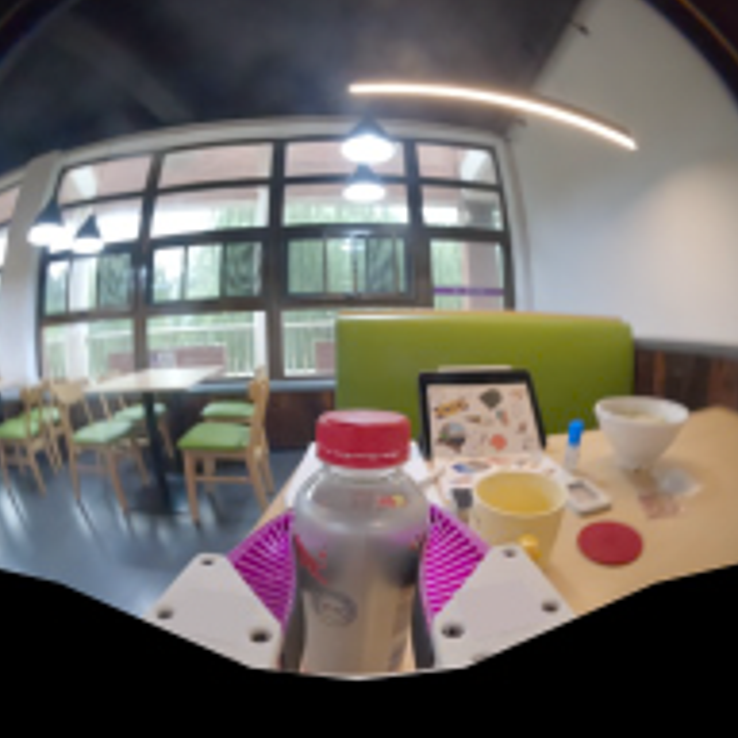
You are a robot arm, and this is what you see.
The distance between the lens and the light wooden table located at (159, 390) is 1599 mm.
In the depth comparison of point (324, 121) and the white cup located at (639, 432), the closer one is the white cup located at (639, 432).
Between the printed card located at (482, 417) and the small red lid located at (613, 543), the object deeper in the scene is the printed card.
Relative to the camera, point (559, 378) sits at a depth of 1171 mm.
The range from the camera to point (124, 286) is 2512 mm.
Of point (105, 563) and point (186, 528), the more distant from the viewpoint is point (186, 528).
